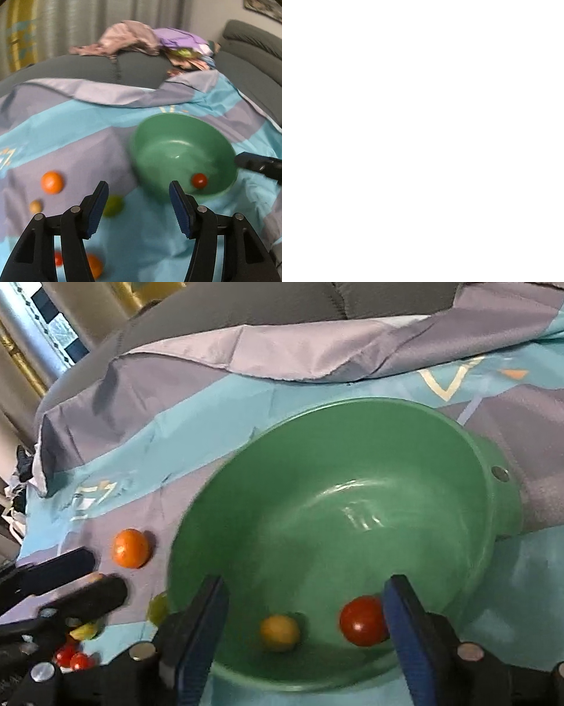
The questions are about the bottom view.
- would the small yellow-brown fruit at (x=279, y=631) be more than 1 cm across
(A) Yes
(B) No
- (A) Yes
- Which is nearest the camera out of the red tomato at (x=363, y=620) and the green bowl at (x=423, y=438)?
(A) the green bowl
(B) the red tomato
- (B) the red tomato
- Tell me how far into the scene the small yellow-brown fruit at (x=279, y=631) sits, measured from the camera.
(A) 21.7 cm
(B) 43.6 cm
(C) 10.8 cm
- (A) 21.7 cm
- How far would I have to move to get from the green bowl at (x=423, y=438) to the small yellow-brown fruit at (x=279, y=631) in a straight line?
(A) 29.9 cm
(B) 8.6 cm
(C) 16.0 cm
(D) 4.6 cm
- (C) 16.0 cm
